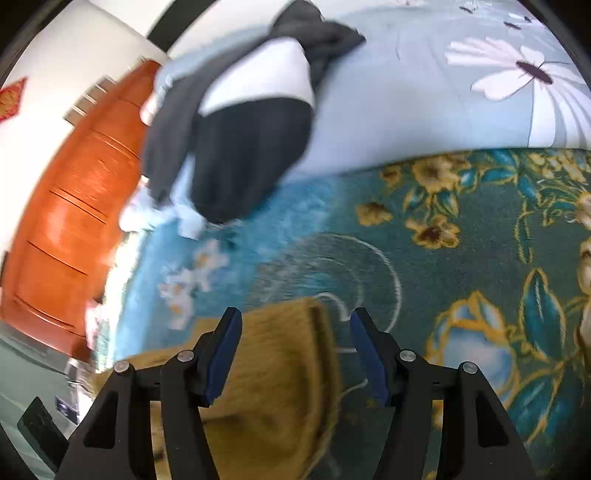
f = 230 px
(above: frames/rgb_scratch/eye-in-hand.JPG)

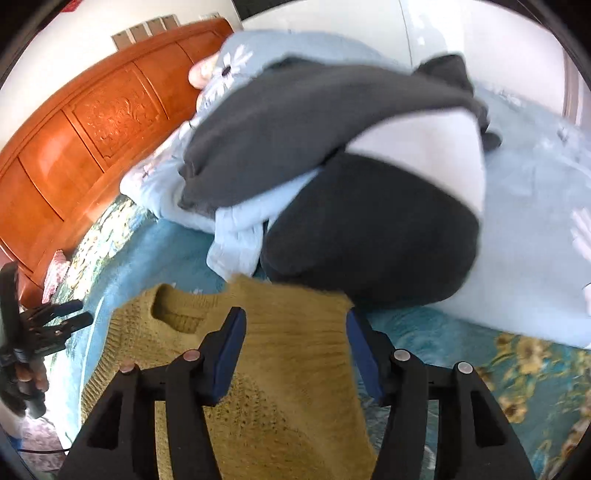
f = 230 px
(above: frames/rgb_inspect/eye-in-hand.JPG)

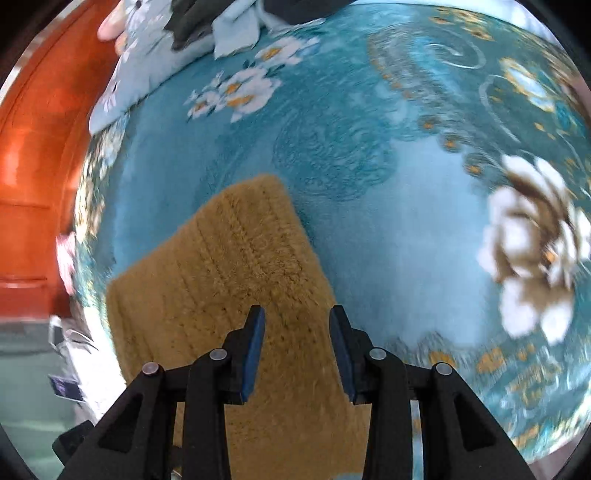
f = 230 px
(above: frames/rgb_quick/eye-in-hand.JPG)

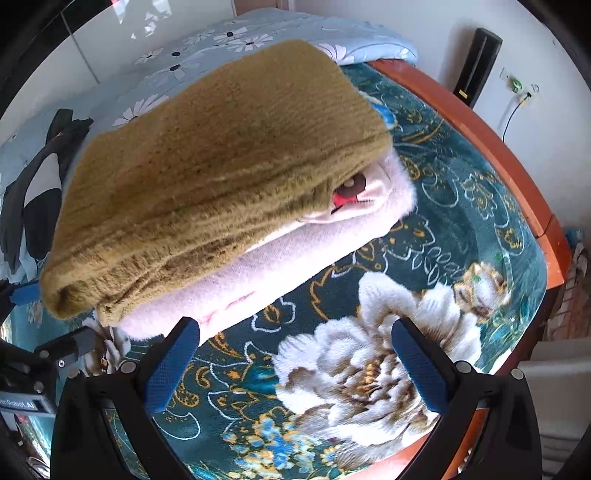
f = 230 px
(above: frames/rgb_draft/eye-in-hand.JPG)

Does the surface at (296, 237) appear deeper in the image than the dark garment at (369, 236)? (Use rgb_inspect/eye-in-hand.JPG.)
Yep.
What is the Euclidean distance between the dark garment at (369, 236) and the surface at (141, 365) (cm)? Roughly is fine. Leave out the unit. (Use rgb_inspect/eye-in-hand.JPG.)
30
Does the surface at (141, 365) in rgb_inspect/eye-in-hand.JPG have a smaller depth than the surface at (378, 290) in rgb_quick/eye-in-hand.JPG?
Nope.
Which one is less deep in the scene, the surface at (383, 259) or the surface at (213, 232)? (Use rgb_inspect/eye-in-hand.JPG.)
surface at (383, 259)
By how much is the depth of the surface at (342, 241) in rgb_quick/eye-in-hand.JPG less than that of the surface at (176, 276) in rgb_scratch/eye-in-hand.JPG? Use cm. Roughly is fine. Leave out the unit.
19
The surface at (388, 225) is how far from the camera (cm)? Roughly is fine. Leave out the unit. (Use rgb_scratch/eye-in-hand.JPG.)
17
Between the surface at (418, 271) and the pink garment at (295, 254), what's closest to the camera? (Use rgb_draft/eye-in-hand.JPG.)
pink garment at (295, 254)
